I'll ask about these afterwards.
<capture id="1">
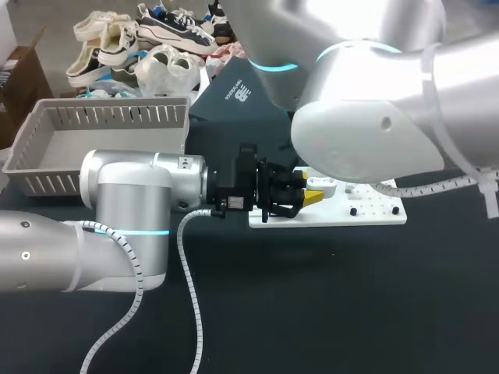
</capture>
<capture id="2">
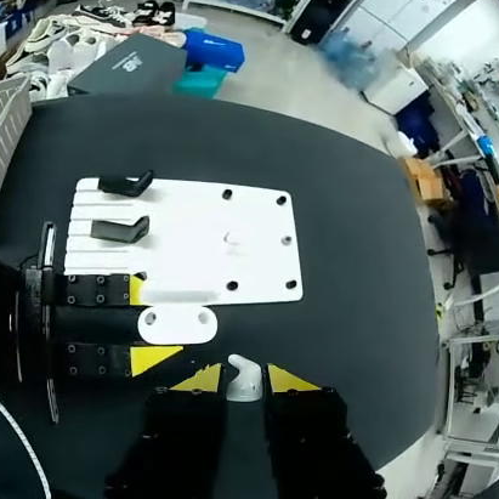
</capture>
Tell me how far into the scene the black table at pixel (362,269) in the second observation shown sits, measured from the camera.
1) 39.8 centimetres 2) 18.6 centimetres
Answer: 1)
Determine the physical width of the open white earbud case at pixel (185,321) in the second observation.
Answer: 2.5 centimetres
